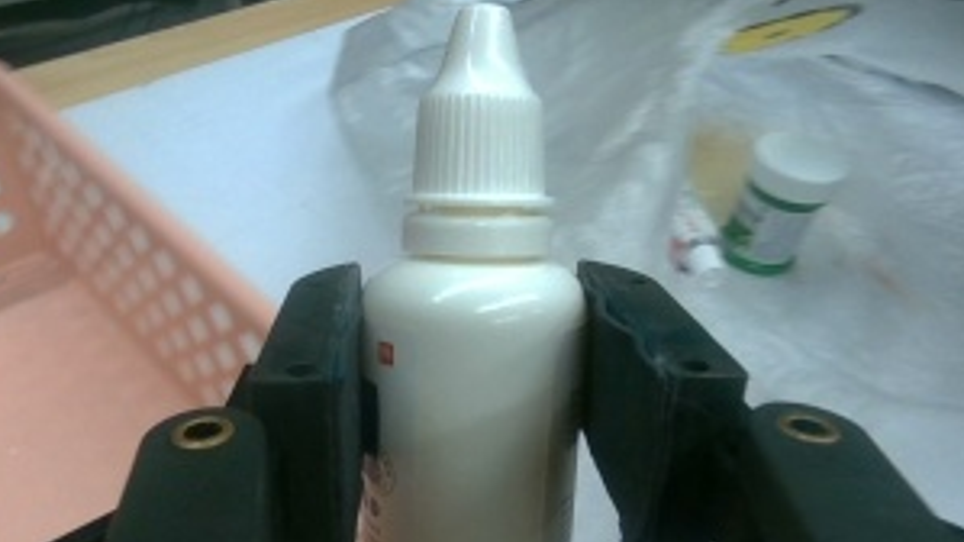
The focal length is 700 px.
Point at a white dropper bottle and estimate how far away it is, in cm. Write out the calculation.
Position in the image: (472, 308)
Edge pixels: (367, 326), (583, 337)
Size in pixels = sqrt((583 - 367)**2 + (337 - 326)**2) = 216 px
Real size ~ 3.1 cm
Depth = focal length * real size / size in pixels = 700 * 3.1 / 216 = 10.0 cm
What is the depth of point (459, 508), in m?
0.102
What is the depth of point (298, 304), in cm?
9.8
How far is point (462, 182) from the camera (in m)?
0.096
